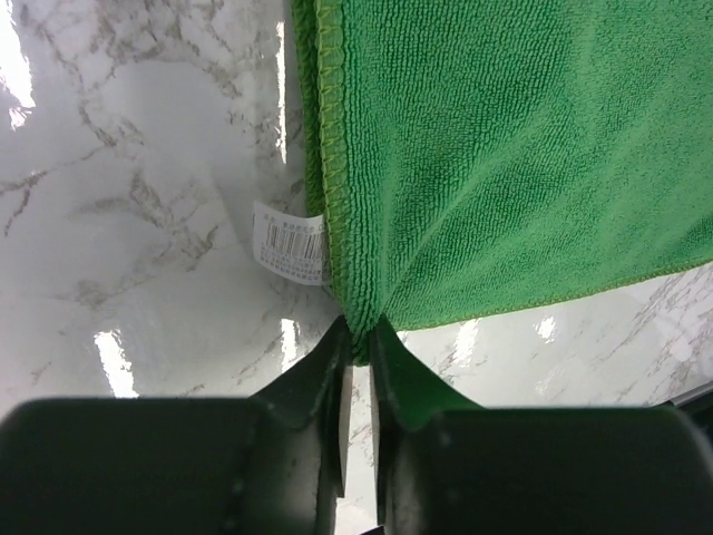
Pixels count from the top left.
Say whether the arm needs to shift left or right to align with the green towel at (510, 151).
Right

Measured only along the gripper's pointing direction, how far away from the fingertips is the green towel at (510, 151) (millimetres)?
About 28 mm

